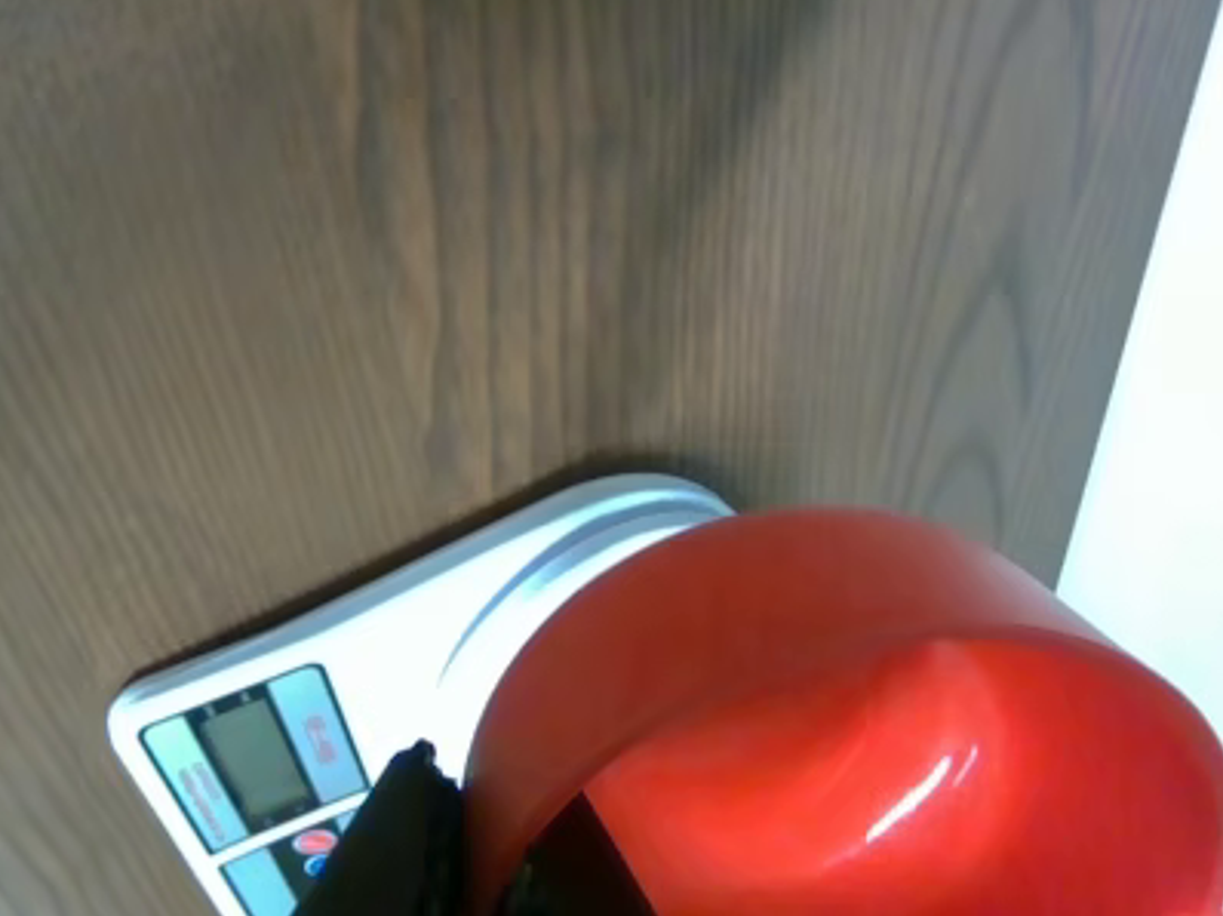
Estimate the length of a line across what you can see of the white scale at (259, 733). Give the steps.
True size ≈ 16.7 cm
Edge pixels: (173, 837), (580, 486)
Size in pixels = sqrt((580 - 173)^2 + (837 - 486)^2) = 537 px
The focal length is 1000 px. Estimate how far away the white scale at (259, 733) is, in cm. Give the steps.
Depth = focal length * true size / size in pixels = 1000 * 16.7 / 537 = 31.1 cm
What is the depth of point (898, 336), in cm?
37.9
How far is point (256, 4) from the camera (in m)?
0.21
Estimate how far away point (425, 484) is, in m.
0.30
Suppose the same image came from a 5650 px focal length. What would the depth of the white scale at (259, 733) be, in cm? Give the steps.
Depth = focal length * true size / size in pixels = 5650 * 16.7 / 537 = 175.7 cm
